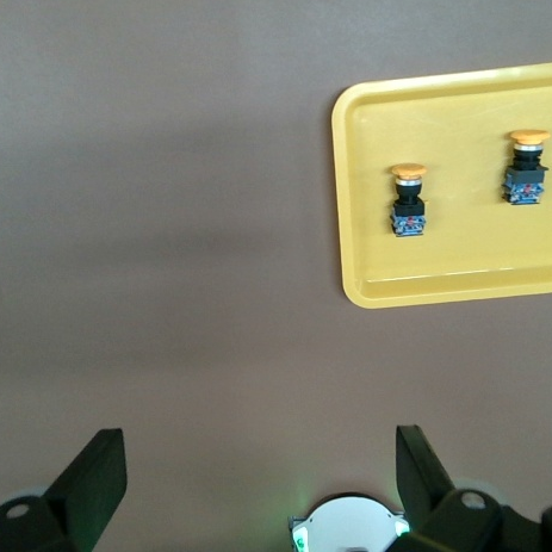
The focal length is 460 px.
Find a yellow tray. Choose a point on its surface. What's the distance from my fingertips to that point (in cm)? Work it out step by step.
Where the fingertips would meet: at (260, 435), depth ≈ 16.4 cm
Yellow tray: at (483, 247), depth ≈ 57.4 cm
Ahead = object depth - fingertip depth = 57.4 - 16.4 = 41.0 cm
Right of the fingertips ≈ 25.1 cm
Down from the fingertips ≈ -8.5 cm
Distance = √(ahead² + right² + down²) = √(41.0² + 25.1² + (-8.5)²) = 48.8 cm
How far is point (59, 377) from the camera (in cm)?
64.9
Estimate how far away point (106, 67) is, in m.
0.500
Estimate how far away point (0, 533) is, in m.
0.096
